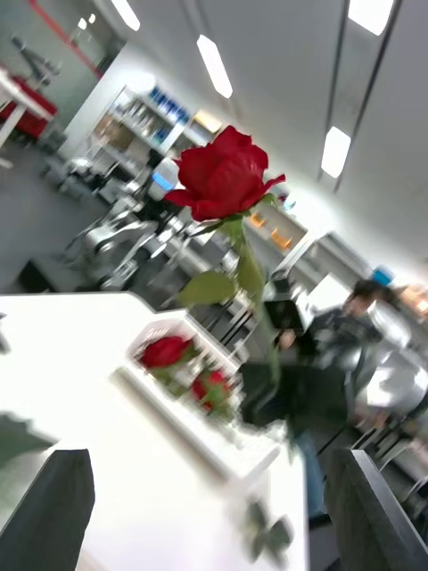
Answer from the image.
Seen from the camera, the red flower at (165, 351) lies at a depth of 74.8cm.
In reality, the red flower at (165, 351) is 6.2cm wide.
